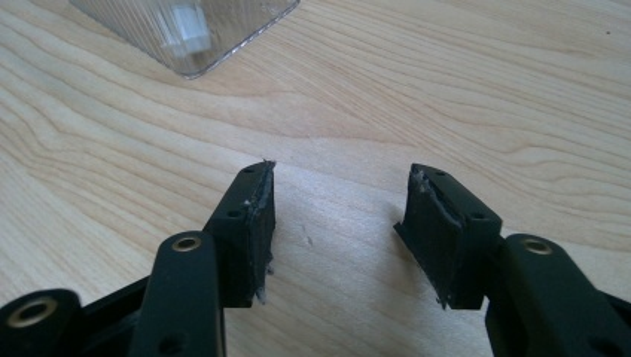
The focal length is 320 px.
Q: Tell me the distance from the camera to point (x=421, y=137). Answer in inches. Roughly is fine. Digits only.
A: 5
Q: Range to point (x=223, y=238)? Answer in inches. Roughly is fine. Digits only.
A: 3
Q: Along the viewing direction, how far away is point (x=264, y=265)? Answer in inches. Roughly is fine. Digits only.
A: 3
Q: How far away from the viewer does point (x=176, y=162) sit? Answer in inches. Roughly is fine. Digits only.
A: 5
Q: Estimate how far from the lens point (x=597, y=30) is. Answer in inches. Roughly is fine. Digits only.
A: 6
